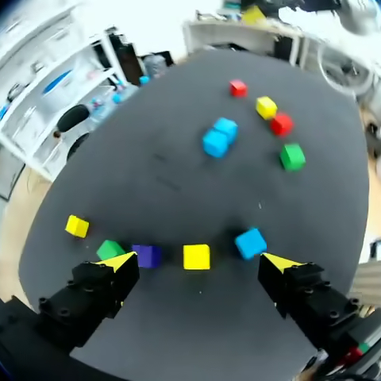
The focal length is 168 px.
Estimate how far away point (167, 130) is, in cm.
33.0
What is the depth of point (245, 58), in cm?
47.9
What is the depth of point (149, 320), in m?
0.188
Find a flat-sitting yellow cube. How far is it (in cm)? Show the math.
Pixel: (196, 256)
Endpoints: (183, 257), (210, 257)
Apparent size = 210 - 183 = 27 px
Physical size ≈ 3.2 cm
Distance from the camera = focal length × physical size / apparent size = 168 × 3.2 / 27 = 19.9 cm
